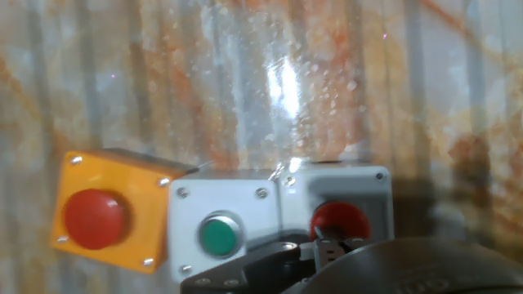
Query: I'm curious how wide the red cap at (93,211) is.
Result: Edge to edge, the red cap at (93,211) spans 3.8 centimetres.
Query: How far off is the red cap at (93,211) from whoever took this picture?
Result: The red cap at (93,211) sits 23.8 centimetres from the camera.
